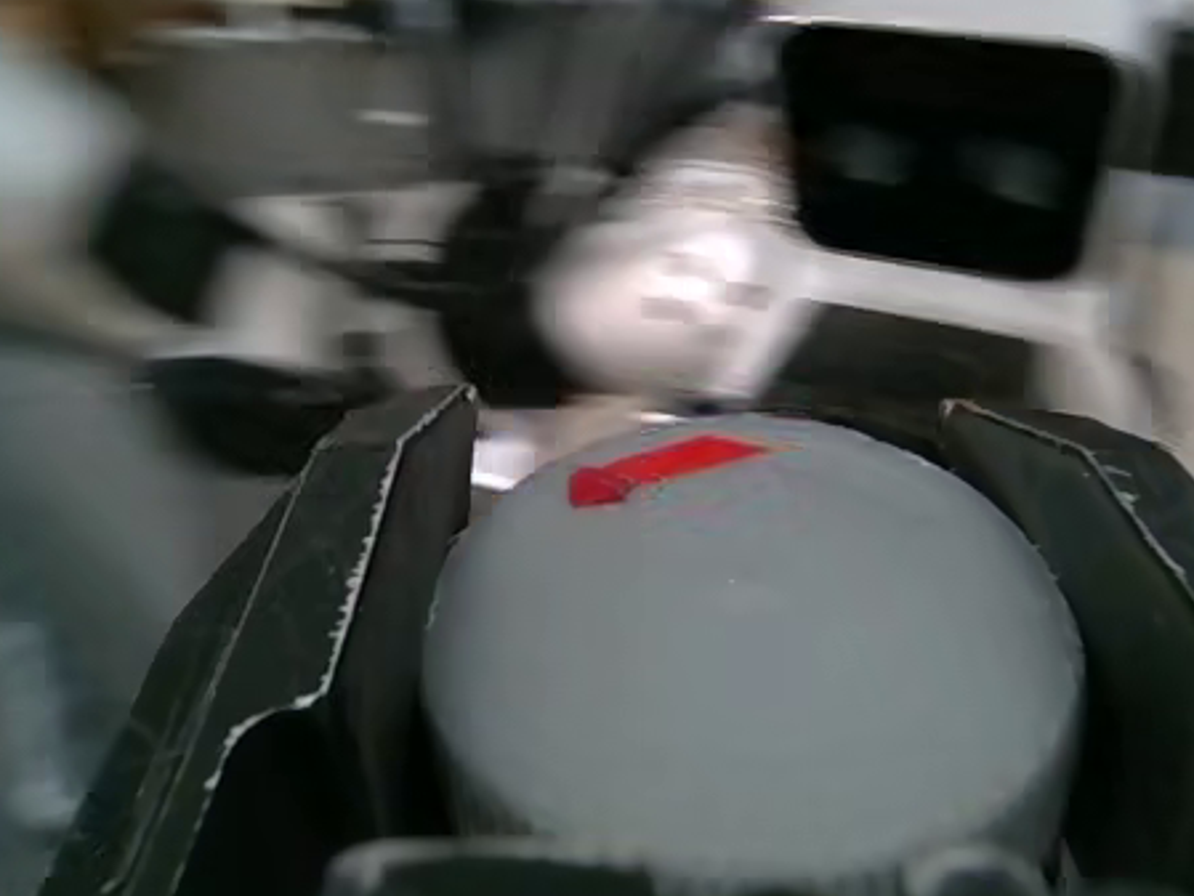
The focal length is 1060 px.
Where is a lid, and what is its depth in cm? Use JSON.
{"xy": [753, 644], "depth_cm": 7.1}
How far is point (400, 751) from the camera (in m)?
0.068
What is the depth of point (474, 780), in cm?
6.6
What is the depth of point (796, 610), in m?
0.073
